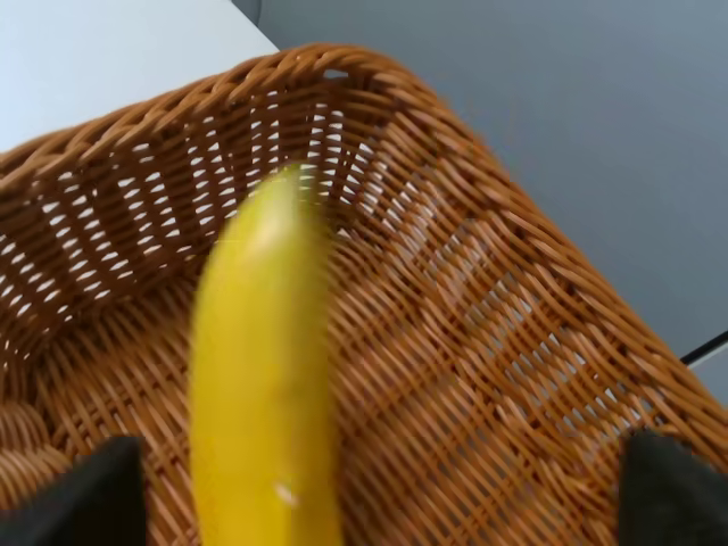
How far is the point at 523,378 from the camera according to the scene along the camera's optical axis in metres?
0.25

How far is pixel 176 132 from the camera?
0.703 ft

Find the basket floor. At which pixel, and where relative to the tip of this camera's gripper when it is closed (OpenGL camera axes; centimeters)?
(427, 421), offset (1.8, -2.0, -12.3)

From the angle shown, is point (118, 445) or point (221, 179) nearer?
point (118, 445)

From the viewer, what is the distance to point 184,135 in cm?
21.6

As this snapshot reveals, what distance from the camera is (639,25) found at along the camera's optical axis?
345 mm

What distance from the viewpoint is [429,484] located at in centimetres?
23.2

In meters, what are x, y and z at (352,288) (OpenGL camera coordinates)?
(-0.004, -0.004, -0.261)

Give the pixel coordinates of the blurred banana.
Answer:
(267, 398)

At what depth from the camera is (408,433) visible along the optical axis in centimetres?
23.8

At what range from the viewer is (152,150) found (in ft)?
0.69

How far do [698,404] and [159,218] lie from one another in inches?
7.10

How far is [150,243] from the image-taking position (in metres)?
0.23

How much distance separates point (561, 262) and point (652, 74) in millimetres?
179

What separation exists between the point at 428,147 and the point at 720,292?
215 millimetres

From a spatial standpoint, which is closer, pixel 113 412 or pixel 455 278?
pixel 113 412

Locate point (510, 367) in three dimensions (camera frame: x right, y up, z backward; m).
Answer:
(0.054, -0.033, -0.248)

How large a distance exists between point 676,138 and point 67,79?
0.29m

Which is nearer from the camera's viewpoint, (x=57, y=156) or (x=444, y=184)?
(x=57, y=156)
